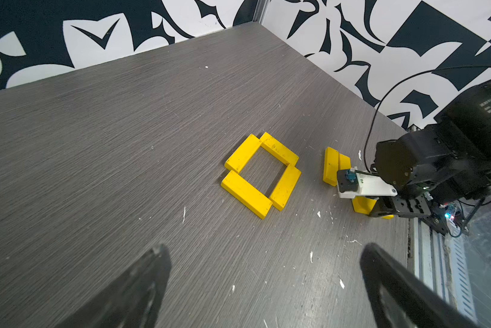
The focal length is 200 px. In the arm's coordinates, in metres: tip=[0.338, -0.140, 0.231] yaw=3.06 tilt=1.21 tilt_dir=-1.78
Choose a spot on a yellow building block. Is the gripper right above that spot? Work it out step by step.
Yellow building block: at (235, 164)
Where the gripper would land: (206, 303)
Gap right in the image ≈ 0.018 m
Gap up in the image ≈ 0.188 m
Image right, in the arm's axes = (cos(yaw), sin(yaw)) = (cos(3.06), sin(3.06)) = (-0.997, 0.082)
Image up, in the arm's axes = (-sin(yaw), cos(yaw)) = (-0.082, -0.997)
Move = gap right · image right + gap up · image up = 0.018 · (-0.997, 0.082) + 0.188 · (-0.082, -0.997) = (-0.033, -0.186) m
Goal = tip + move = (0.338, -0.140) + (-0.033, -0.186) = (0.305, -0.326) m
Length of the move = √((-0.033)² + (-0.186)²) = 0.189 m
Lined up (within 0.02 m)? 0.189 ≥ 0.02, so no
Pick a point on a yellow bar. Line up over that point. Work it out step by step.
Yellow bar: at (331, 154)
Where the gripper would land: (206, 303)
Gap right in the image ≈ 0.245 m
Gap up in the image ≈ 0.268 m
Image right, in the arm's axes = (cos(yaw), sin(yaw)) = (cos(3.06), sin(3.06)) = (-0.997, 0.082)
Image up, in the arm's axes = (-sin(yaw), cos(yaw)) = (-0.082, -0.997)
Move = gap right · image right + gap up · image up = 0.245 · (-0.997, 0.082) + 0.268 · (-0.082, -0.997) = (-0.266, -0.247) m
Goal = tip + move = (0.338, -0.140) + (-0.266, -0.247) = (0.072, -0.387) m
Length of the move = √((-0.266)² + (-0.247)²) = 0.363 m
Lined up before moving (within 0.02 m)? 0.363 ≥ 0.02, so no
